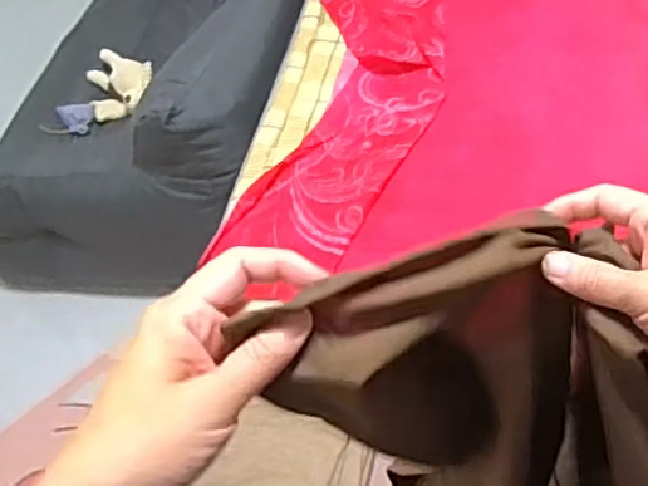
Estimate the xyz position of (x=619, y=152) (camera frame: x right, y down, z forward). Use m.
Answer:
(0.481, -0.145, 1.079)

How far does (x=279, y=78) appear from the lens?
1.328 m

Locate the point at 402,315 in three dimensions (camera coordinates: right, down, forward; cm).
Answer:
(3.8, 3.3, 33.9)

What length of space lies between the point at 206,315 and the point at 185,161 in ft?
3.464

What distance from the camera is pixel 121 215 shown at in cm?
150.8

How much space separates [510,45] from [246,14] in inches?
21.26

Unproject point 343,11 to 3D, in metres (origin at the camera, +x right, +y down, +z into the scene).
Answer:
(0.039, -0.456, 1.355)

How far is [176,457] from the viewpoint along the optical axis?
303 millimetres

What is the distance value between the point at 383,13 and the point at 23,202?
0.788 meters

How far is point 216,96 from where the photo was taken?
51.70 inches

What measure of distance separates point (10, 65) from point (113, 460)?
2376 mm

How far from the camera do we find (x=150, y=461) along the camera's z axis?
29.9cm

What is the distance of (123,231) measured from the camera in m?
1.550

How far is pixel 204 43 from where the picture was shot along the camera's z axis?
4.467 feet

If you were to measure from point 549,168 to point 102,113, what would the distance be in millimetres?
1093

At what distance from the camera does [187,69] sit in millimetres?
1306

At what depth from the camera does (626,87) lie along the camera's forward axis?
3.778 feet
